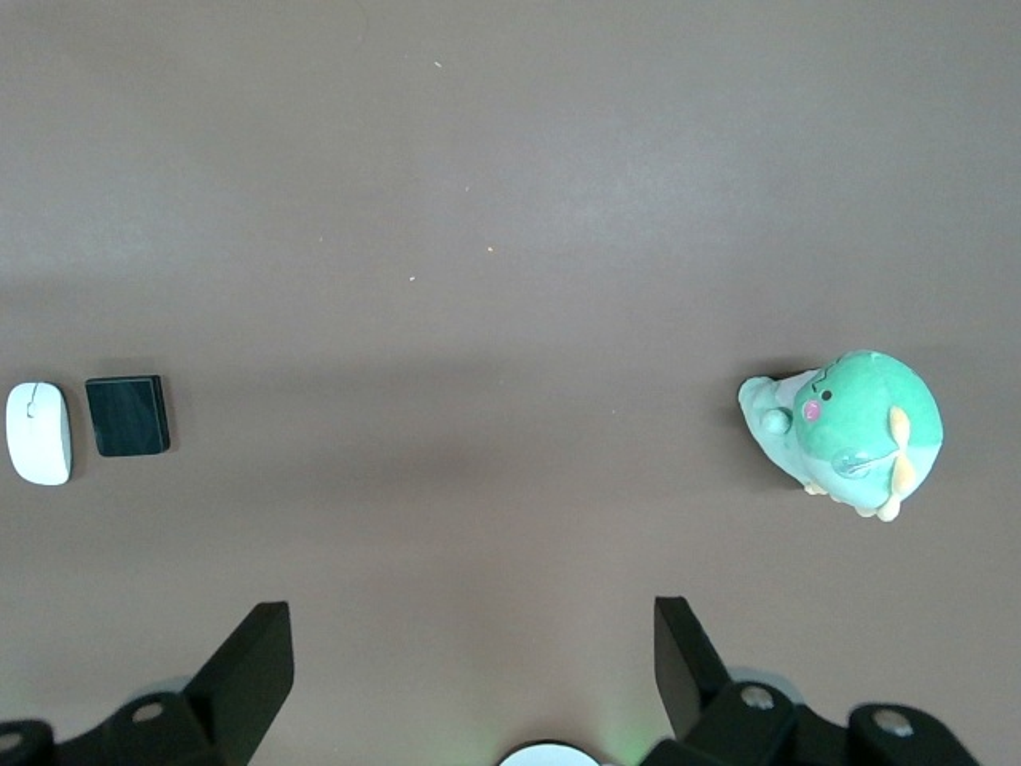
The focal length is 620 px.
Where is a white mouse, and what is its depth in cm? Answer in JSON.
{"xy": [37, 410], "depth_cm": 63.6}
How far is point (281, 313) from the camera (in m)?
0.63
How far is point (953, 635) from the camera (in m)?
0.67
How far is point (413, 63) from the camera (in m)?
0.57
